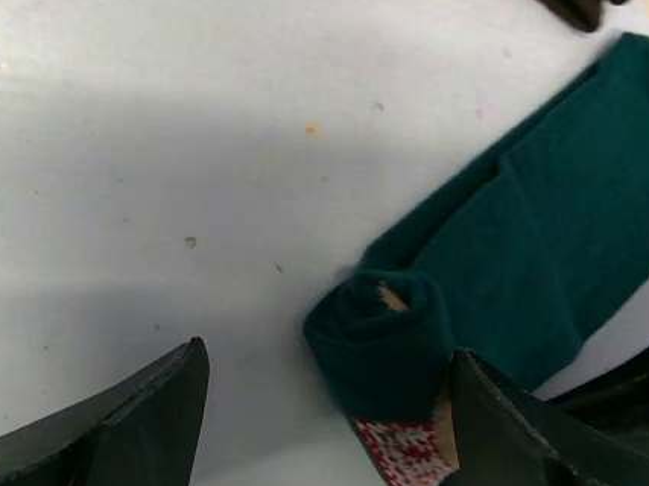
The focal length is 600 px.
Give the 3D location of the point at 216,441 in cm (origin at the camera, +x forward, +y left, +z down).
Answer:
(16.1, 3.0, 5.4)

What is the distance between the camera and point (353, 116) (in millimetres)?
165

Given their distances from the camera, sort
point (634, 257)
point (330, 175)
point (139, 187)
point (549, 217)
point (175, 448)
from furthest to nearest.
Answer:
1. point (634, 257)
2. point (549, 217)
3. point (330, 175)
4. point (139, 187)
5. point (175, 448)

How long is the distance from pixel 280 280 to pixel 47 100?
0.227 ft

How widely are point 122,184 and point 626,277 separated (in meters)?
0.186

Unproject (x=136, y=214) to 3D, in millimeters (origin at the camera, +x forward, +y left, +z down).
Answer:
(143, 44, -6)

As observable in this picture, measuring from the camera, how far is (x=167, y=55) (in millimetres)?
142

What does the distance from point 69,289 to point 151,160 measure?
0.035m

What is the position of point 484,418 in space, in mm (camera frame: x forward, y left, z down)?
(112, -31, 34)

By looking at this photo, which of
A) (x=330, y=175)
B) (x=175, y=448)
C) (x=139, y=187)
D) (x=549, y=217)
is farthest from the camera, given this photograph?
(x=549, y=217)

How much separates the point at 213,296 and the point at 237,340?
0.047ft

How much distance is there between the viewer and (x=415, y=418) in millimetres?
156

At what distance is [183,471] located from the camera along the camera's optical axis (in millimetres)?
126

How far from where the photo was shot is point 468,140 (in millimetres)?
184

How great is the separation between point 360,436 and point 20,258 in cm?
10.1

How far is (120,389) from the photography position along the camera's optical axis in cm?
11.0

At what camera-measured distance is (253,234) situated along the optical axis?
15.7 centimetres

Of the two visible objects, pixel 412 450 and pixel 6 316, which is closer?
pixel 6 316

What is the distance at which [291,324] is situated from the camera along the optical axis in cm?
16.6

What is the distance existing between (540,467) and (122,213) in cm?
10.7

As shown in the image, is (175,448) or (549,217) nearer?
(175,448)

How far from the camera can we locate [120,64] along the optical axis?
138 millimetres

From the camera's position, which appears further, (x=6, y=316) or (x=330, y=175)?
(x=330, y=175)
